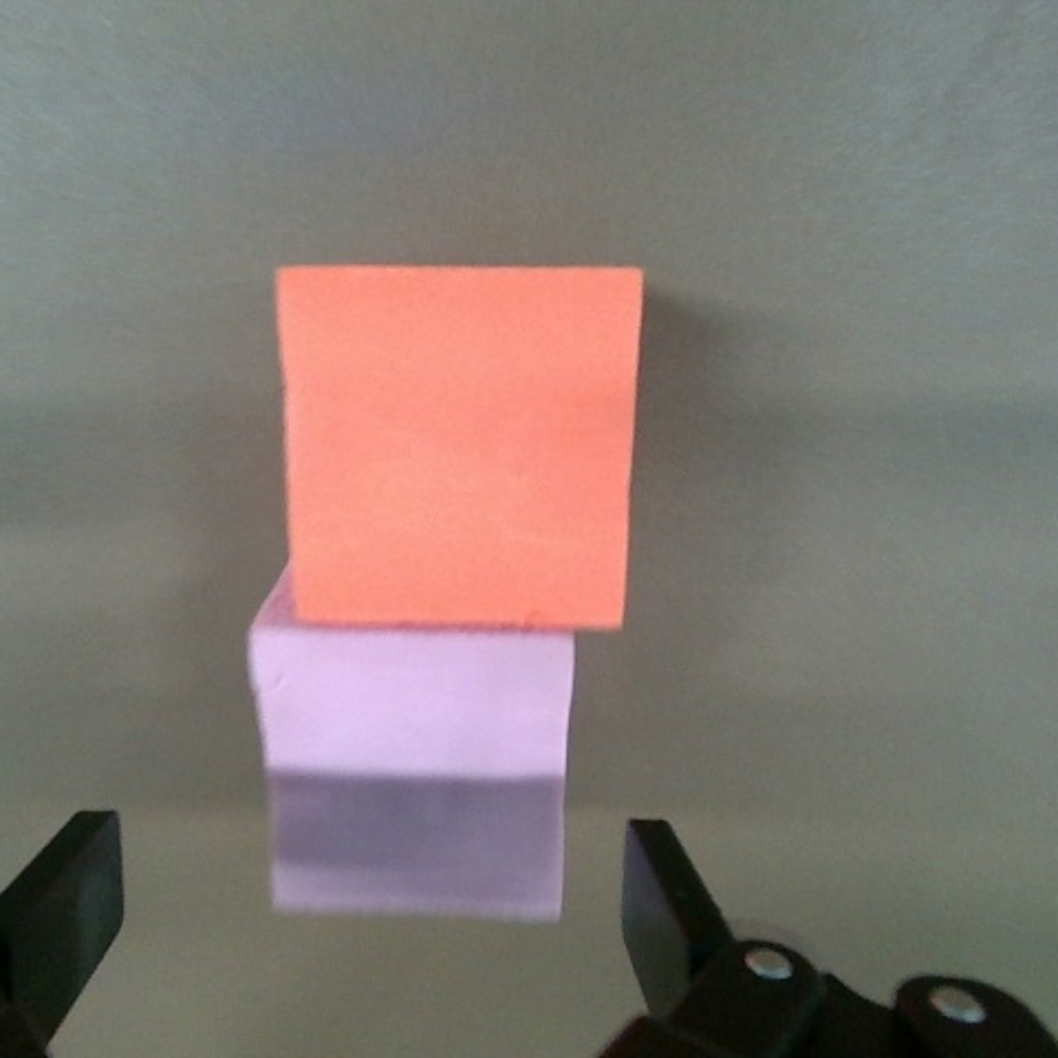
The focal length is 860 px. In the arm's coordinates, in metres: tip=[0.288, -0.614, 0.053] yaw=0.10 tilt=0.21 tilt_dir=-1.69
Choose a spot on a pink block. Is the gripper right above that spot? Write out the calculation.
Pink block: at (411, 759)
Where the gripper would land: (375, 853)
Error right in the image ≈ 0.008 m
Error up in the image ≈ 0.021 m
Image right, in the arm's axes = (cos(yaw), sin(yaw)) = (cos(0.10), sin(0.10)) = (0.995, 0.100)
Image up, in the arm's axes = (-sin(yaw), cos(yaw)) = (-0.100, 0.995)
Move = error right · image right + error up · image up = 0.008 · (0.995, 0.100) + 0.021 · (-0.100, 0.995) = (0.006, 0.022) m
Target = tip + move = (0.288, -0.614) + (0.006, 0.022) = (0.294, -0.592) m
Length of the move = √(0.006² + 0.022²) = 0.023 m
Lined up (within 0.02 m)? 0.023 ≥ 0.02, so no
